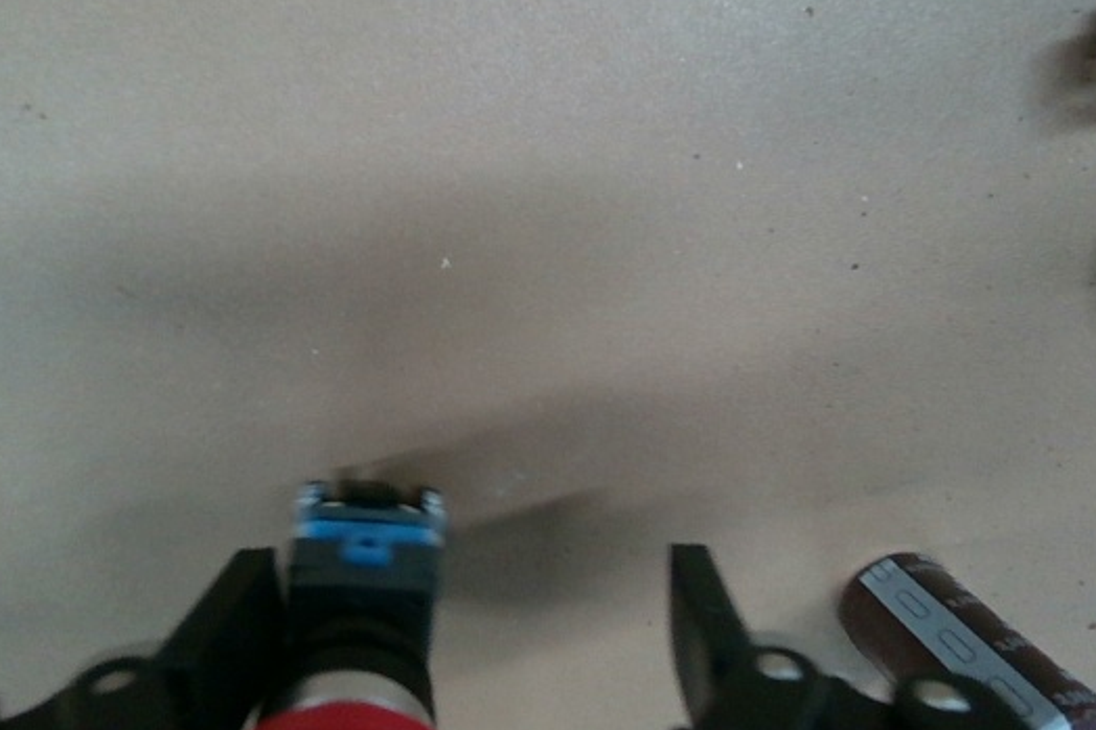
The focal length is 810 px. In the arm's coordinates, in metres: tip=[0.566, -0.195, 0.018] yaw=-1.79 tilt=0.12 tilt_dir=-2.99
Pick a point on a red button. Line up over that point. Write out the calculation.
Red button: at (350, 682)
Going straight down, the gripper lands at: (478, 514)
Error right in the picture ≈ -0.019 m
Error up in the picture ≈ 0.003 m
Picture right, in the arm's axes = (cos(yaw), sin(yaw)) = (cos(-1.79), sin(-1.79)) = (-0.217, -0.976)
Picture up, in the arm's axes = (-sin(yaw), cos(yaw)) = (0.976, -0.217)
Move = error right × picture right + error up × picture up = -0.019 × (-0.217, -0.976) + 0.003 × (0.976, -0.217) = (0.007, 0.018) m
Goal = tip + move = (0.566, -0.195) + (0.007, 0.018) = (0.573, -0.177) m
Length of the move = √(0.007² + 0.018²) = 0.019 m
Already lined up (within 0.02 m)? 0.019 < 0.02, so yes
